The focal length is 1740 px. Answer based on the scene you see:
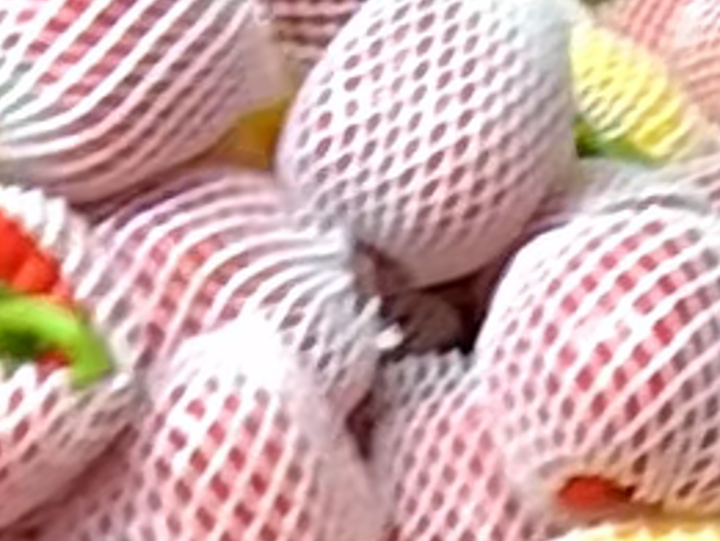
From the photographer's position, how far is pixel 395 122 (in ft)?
1.960

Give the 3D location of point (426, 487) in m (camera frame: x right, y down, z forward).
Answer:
(0.023, 0.076, 0.614)

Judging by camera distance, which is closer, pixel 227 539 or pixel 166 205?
pixel 227 539

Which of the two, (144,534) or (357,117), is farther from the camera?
(357,117)

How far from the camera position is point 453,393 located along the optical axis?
61.9 centimetres

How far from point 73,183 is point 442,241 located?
0.126m

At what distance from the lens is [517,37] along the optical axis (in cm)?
60.6

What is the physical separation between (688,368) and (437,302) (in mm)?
156

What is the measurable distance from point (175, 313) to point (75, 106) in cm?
7.5

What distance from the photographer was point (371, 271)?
0.628 metres

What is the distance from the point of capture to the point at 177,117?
59.7 cm

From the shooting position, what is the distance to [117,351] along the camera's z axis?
51.5cm

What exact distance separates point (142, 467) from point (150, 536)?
0.021 meters

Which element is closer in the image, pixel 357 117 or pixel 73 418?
pixel 73 418

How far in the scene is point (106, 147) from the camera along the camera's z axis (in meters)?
0.586

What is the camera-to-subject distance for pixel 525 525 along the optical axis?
599mm

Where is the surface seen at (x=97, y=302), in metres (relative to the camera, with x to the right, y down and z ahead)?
(-0.077, 0.009, 0.523)

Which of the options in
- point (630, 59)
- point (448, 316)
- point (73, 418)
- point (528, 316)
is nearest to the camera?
point (73, 418)

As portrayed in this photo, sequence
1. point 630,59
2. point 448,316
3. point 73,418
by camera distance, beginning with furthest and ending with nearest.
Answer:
point 630,59 > point 448,316 > point 73,418

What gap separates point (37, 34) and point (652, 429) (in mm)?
236

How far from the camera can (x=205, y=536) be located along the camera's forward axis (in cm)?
52.5

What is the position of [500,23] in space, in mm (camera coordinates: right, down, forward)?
(49, -87, 607)

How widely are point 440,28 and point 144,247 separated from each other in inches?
4.97
